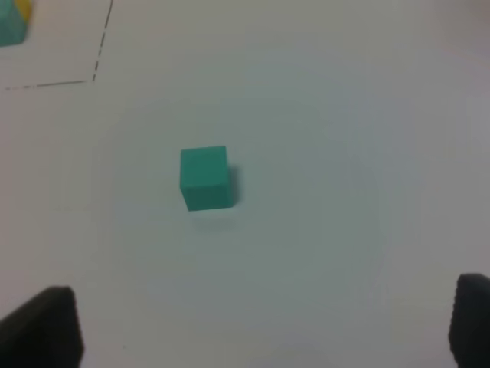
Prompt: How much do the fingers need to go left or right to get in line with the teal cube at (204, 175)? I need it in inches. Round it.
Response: 1 in to the left or so.

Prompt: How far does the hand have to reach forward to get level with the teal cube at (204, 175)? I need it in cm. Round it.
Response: 26 cm along the approach axis.

